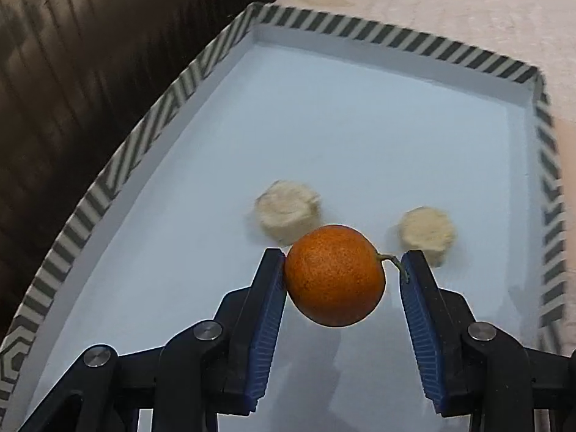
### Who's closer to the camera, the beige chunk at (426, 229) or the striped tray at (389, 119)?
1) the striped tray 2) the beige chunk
2)

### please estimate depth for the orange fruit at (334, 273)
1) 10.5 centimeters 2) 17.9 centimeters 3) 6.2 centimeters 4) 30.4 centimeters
1)

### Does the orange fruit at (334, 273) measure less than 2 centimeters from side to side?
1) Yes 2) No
2)

